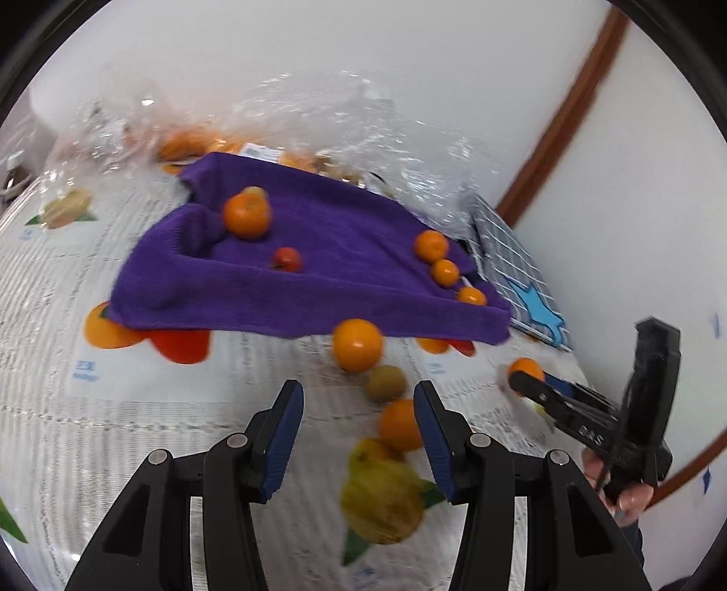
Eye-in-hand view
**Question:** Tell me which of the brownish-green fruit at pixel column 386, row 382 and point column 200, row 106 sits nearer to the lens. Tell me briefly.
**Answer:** It's the brownish-green fruit at pixel column 386, row 382.

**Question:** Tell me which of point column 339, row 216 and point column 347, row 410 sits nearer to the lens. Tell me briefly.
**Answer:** It's point column 347, row 410.

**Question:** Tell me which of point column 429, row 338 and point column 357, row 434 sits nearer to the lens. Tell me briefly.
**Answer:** It's point column 357, row 434.

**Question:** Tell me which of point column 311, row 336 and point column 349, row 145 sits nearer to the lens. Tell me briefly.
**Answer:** It's point column 311, row 336.

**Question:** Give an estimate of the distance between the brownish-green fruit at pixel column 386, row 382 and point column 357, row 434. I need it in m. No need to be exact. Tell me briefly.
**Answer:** I'd say 0.04 meters.

